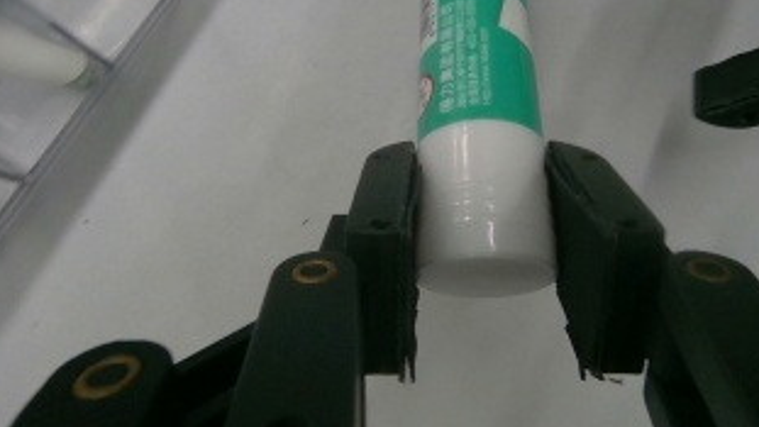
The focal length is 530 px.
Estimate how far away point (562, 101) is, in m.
0.174
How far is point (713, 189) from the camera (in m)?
0.169
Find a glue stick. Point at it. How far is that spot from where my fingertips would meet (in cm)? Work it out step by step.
Where the fingertips would meet: at (472, 191), depth ≈ 11.4 cm
Glue stick: at (486, 230), depth ≈ 8.0 cm
Forward = object depth - fingertip depth = 8.0 - 11.4 = -3.4 cm
Right of the fingertips ≈ -0.1 cm
Down from the fingertips ≈ 0.4 cm
Total distance = sqrt(forward^2 + right^2 + down^2) = sqrt((-3.4)^2 + (-0.1)^2 + 0.4^2) = 3.4 cm
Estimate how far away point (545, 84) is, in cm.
17.5
